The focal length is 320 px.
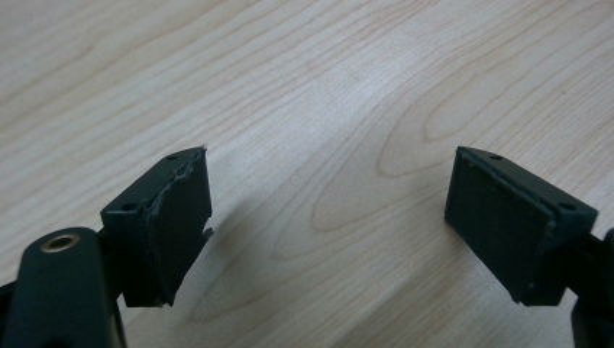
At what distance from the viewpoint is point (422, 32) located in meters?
0.132

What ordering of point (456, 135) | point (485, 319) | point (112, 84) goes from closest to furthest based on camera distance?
point (485, 319)
point (456, 135)
point (112, 84)

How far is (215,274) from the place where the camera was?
100 millimetres

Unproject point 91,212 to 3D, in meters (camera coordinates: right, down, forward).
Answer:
(-0.077, 0.014, 0.111)

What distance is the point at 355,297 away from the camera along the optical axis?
94 mm

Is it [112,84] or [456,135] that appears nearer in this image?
[456,135]

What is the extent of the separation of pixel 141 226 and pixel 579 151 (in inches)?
5.32

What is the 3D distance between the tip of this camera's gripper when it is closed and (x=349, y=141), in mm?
15

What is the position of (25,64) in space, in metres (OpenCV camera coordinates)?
(-0.128, -0.050, 0.142)

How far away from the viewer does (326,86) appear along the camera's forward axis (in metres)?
0.125

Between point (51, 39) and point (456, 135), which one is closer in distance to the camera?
point (456, 135)

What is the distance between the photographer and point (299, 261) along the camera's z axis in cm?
9.9

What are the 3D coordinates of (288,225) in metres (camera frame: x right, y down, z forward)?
(-0.006, 0.017, 0.104)

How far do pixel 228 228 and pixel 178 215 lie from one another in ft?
0.101

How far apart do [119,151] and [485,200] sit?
0.124m

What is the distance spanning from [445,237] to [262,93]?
0.085 metres

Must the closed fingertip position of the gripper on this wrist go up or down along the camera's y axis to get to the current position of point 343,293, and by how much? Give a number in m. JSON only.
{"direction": "down", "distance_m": 0.034}

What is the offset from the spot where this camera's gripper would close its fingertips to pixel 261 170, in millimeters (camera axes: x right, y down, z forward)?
(-26, -3, 1)

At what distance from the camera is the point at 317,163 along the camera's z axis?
112 mm

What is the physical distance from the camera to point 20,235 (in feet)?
0.359

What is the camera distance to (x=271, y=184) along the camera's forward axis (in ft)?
0.362

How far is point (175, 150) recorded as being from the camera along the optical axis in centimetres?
11.9

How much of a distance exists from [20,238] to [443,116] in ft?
0.515

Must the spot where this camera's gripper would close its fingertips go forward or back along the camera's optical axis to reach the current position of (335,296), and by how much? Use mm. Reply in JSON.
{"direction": "back", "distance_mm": 17}

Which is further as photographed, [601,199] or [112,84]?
[112,84]

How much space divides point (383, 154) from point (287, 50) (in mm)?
62

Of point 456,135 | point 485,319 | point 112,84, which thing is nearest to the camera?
point 485,319
